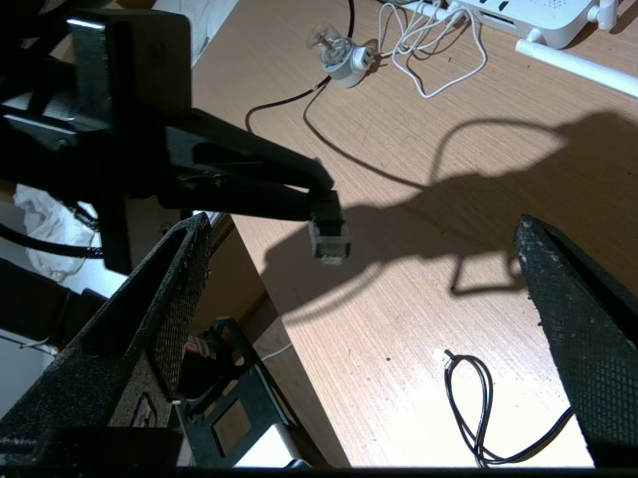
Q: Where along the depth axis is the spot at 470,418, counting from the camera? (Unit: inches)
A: 14.3 inches
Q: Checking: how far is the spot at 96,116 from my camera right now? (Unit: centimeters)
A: 17.0 centimeters
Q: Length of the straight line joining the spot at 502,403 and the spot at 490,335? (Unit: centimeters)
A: 5.7 centimeters
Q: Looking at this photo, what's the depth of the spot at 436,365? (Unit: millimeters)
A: 399 millimeters
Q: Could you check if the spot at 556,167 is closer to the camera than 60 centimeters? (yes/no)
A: yes
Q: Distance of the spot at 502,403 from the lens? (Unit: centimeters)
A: 35.1 centimeters
